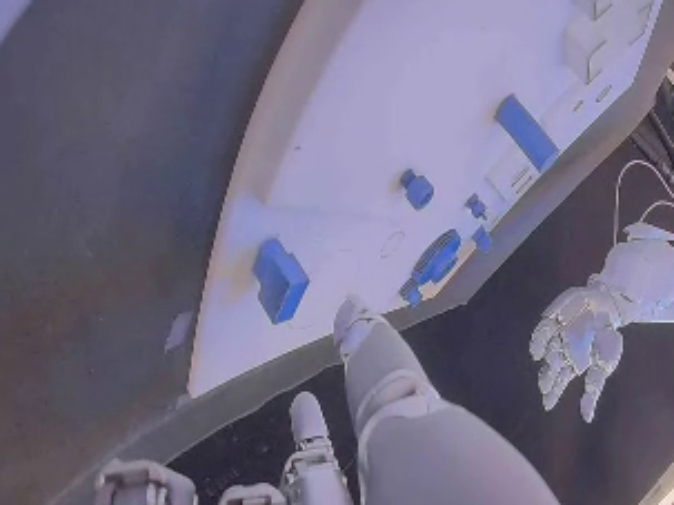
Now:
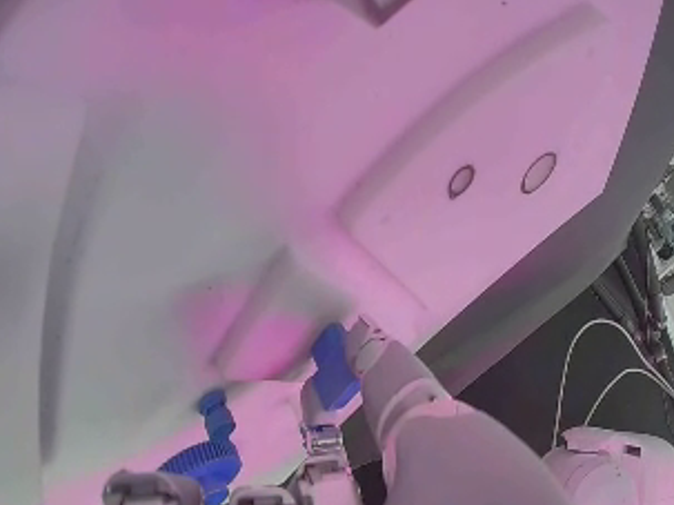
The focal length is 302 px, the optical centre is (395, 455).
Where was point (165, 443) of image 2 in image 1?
[441, 222]
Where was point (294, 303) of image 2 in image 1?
[516, 152]
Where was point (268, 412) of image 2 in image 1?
[470, 216]
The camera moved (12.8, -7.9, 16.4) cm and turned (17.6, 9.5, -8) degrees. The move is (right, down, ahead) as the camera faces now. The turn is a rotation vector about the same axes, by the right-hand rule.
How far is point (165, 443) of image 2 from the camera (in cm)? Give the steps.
In image 1: (441, 222)
Lens distortion: too large to triangulate
Depth by eye ≈ 12.2 cm
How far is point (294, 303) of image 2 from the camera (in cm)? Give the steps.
In image 1: (516, 152)
Lens distortion: too large to triangulate
Depth by eye ≈ 10.4 cm
